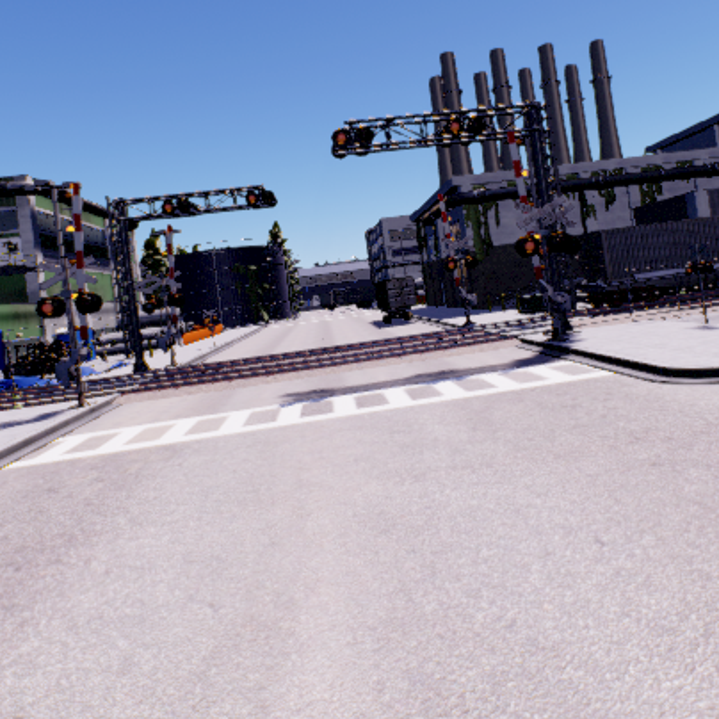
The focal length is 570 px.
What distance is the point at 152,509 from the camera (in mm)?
9183

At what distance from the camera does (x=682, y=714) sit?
3761 mm

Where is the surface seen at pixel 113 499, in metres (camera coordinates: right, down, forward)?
(-4.03, 2.22, 10.03)

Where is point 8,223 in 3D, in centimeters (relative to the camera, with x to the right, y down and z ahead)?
(-2706, -1076, 4444)

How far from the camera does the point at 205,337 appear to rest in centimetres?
5913

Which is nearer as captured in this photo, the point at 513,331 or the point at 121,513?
the point at 121,513

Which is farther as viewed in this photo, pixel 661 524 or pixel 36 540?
pixel 36 540

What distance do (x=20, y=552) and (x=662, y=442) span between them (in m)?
9.22

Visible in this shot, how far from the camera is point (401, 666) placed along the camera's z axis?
4666mm

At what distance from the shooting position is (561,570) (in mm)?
5614

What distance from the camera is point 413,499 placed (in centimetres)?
796

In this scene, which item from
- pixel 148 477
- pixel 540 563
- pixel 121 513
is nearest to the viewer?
pixel 540 563

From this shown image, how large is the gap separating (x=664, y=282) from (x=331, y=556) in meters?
26.5

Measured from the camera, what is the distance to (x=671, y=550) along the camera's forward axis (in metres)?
5.63

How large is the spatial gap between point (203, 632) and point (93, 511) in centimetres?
481

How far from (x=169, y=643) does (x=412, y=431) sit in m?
6.66

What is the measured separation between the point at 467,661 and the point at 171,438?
35.7 feet

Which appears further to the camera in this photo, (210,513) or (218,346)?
(218,346)

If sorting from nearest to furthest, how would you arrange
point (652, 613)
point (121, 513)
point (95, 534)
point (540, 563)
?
point (652, 613)
point (540, 563)
point (95, 534)
point (121, 513)

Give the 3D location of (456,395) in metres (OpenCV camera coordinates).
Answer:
(2.44, 0.83, 14.27)

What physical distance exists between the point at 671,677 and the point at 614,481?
3.66 m

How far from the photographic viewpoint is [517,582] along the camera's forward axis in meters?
5.53

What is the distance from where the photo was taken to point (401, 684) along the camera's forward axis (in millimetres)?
4473
